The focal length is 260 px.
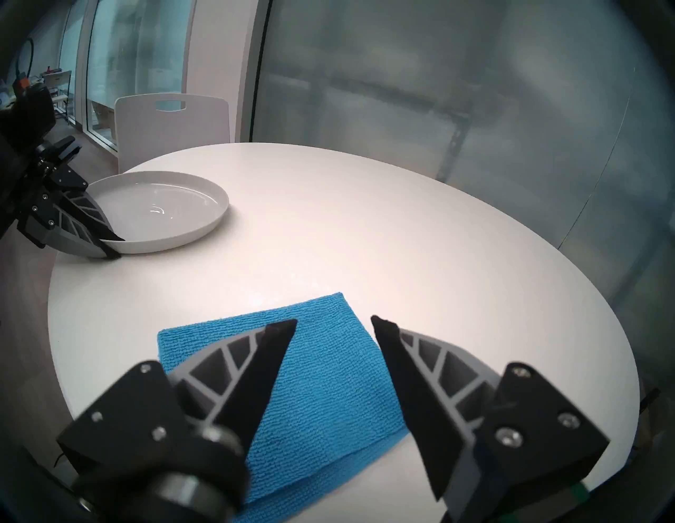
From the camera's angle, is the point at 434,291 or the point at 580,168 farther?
the point at 580,168

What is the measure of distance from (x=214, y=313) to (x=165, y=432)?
16.0cm

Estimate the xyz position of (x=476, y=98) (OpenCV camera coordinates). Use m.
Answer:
(0.447, -0.494, 0.726)

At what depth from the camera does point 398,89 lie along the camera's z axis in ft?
2.75

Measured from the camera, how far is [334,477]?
121 millimetres

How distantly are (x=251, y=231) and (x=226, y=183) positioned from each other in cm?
14.9

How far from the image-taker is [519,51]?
0.59 metres

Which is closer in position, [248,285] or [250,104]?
[248,285]

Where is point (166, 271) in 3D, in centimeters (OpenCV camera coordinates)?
(-15.1, 1.3, 21.9)

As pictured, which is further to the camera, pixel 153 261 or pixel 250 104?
pixel 250 104

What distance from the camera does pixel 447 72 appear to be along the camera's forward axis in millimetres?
737

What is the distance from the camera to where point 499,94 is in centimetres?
68.3

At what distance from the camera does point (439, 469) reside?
0.06 meters

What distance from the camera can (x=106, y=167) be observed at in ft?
6.33

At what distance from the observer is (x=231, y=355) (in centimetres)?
8.6

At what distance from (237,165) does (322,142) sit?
684mm

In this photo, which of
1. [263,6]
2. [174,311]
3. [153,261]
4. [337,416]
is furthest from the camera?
[263,6]

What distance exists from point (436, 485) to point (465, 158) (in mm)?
949

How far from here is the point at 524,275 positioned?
383 mm

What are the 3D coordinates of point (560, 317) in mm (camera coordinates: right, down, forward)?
(312, 85, 306)

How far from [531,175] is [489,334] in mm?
733

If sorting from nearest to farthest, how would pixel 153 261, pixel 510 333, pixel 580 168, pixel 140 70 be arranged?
1. pixel 153 261
2. pixel 510 333
3. pixel 580 168
4. pixel 140 70

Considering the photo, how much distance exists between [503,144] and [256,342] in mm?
935
